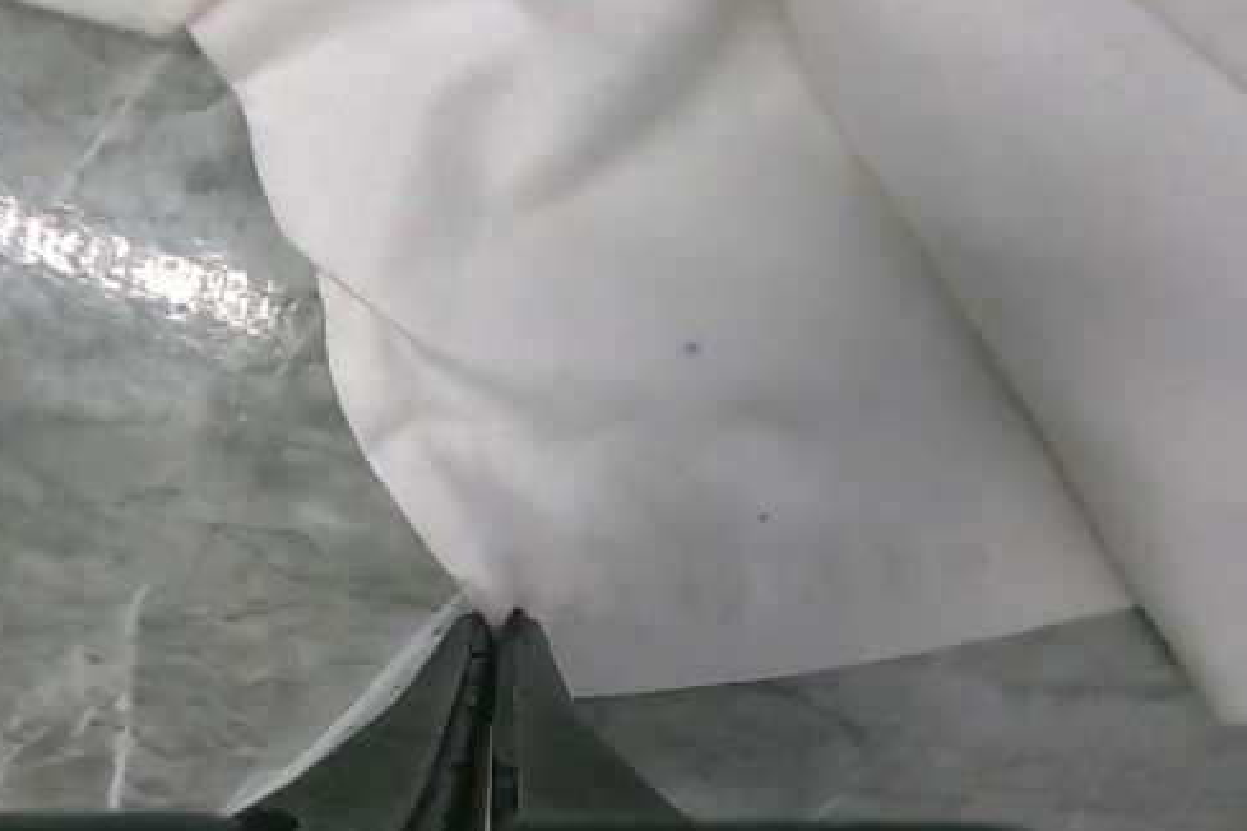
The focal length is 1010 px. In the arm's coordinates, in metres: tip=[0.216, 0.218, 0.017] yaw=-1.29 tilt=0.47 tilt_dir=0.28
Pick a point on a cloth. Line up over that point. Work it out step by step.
Cloth: at (827, 286)
Going straight down, the gripper lands at: (499, 616)
Error right in the picture ≈ 0.046 m
Error up in the picture ≈ 0.050 m
Picture right, in the arm's axes = (cos(yaw), sin(yaw)) = (cos(-1.29), sin(-1.29)) = (0.277, -0.961)
Picture up, in the arm's axes = (-sin(yaw), cos(yaw)) = (0.961, 0.277)
Move = error right × picture right + error up × picture up = 0.046 × (0.277, -0.961) + 0.050 × (0.961, 0.277) = (0.061, -0.030) m
Target = tip + move = (0.216, 0.218) + (0.061, -0.030) = (0.277, 0.188) m
Length of the move = √(0.061² + (-0.030)²) = 0.068 m
Lined up before moving (within 0.02 m)? 0.068 ≥ 0.02, so no
